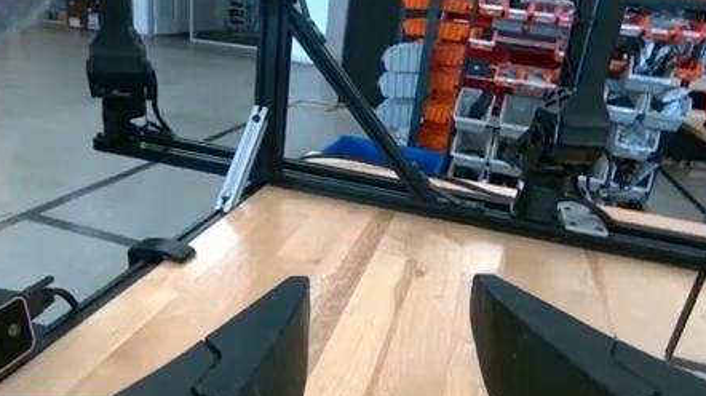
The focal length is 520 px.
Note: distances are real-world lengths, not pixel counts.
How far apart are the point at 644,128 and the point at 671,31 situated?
0.366 metres

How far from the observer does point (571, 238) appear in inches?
25.18

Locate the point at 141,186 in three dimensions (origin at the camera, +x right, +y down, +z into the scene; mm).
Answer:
(-1227, -68, 2964)

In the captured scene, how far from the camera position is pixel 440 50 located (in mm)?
2612

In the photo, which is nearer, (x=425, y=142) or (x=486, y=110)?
(x=486, y=110)

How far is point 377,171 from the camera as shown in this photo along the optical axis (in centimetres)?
76.5

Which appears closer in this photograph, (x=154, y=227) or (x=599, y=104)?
(x=599, y=104)

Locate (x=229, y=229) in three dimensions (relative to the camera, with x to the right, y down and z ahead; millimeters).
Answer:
(-141, 36, 584)

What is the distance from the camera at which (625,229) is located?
2.195ft

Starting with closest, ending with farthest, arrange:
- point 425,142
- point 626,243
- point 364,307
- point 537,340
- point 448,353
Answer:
point 537,340, point 448,353, point 364,307, point 626,243, point 425,142

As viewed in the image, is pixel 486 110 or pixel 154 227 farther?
pixel 154 227

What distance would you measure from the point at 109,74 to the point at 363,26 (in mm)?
3278

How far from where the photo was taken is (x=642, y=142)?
206.7 centimetres

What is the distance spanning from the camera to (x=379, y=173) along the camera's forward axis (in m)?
0.758

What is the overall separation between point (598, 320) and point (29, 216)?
2.646m

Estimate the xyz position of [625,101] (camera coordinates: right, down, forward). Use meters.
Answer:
(1.085, -0.384, 2.089)

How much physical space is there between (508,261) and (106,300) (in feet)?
1.362

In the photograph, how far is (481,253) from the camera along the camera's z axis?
0.597 m

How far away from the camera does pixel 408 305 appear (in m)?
0.475

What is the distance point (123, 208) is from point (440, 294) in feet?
8.216

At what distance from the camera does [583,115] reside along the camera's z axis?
58.6cm

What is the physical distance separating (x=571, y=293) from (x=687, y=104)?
1.858 meters

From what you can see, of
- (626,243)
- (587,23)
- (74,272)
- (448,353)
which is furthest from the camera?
(74,272)
